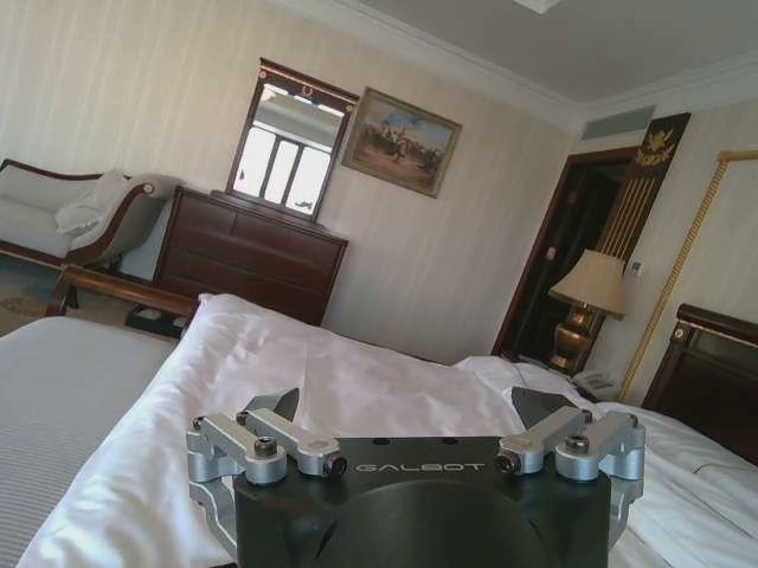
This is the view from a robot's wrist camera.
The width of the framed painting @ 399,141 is 0.81 m.
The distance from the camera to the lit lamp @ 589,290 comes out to 2.59 m.
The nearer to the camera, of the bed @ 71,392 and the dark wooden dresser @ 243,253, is the bed.
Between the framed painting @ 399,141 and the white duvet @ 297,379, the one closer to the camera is the white duvet.
